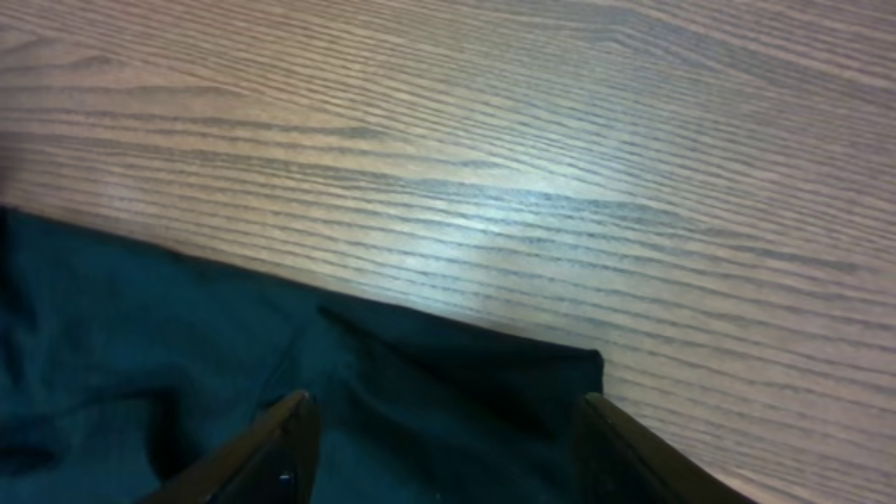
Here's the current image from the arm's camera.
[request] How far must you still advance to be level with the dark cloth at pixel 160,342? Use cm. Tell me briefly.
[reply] About 15.2 centimetres.
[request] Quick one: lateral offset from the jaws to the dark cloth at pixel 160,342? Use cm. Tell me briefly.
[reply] Maybe 17.2 centimetres left.
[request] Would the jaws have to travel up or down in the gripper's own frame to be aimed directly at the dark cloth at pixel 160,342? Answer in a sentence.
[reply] Move down.
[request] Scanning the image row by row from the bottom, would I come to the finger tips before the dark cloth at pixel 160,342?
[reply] Yes.
